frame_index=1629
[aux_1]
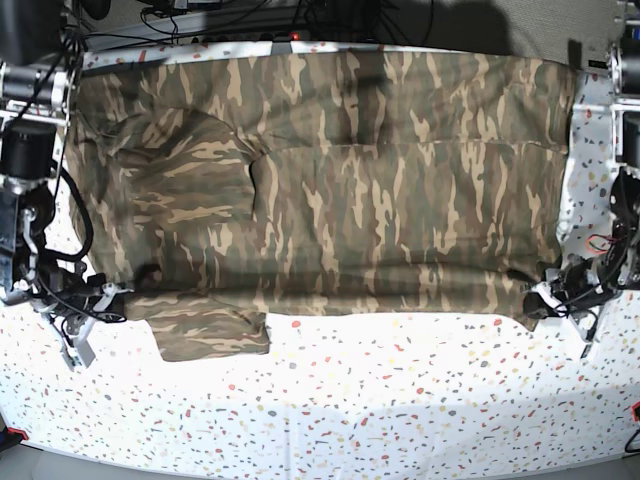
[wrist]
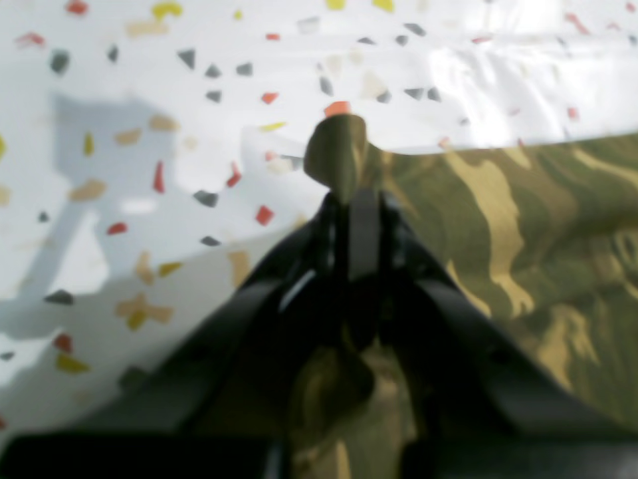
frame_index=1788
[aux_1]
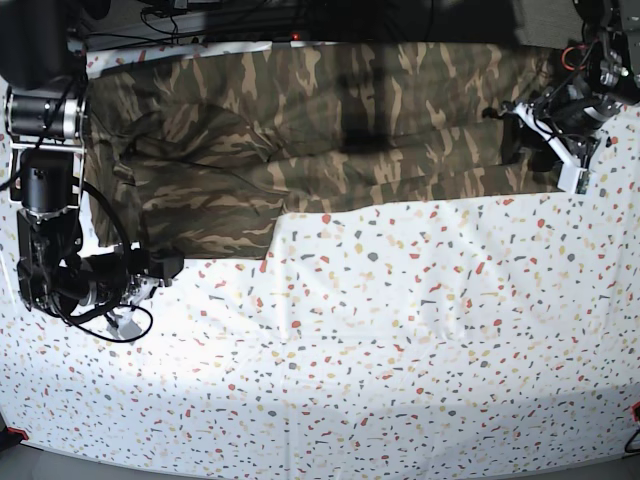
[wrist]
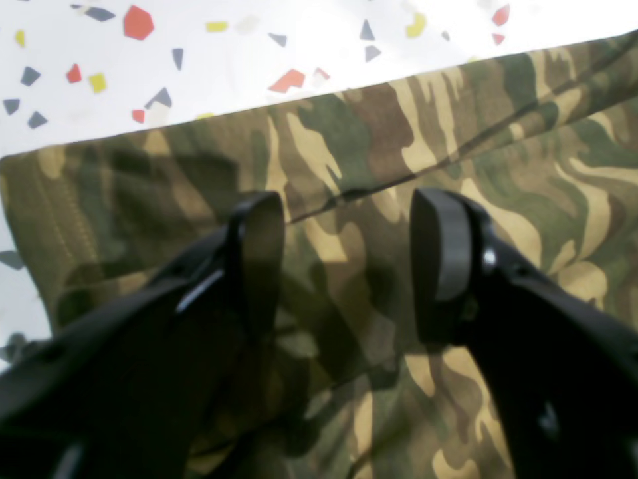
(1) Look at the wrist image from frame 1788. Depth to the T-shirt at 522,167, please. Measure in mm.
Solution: Its depth is about 153 mm.
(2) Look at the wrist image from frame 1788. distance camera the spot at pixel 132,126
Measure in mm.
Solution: It's about 158 mm away.
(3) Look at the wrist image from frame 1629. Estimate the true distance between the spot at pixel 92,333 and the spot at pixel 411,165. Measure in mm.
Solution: Straight line: 162 mm.
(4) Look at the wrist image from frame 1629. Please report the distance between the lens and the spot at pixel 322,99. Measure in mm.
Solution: It's roughly 181 mm from the lens.
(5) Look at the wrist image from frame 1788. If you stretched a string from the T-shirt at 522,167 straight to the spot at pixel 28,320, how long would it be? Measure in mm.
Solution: Best guess: 214 mm.
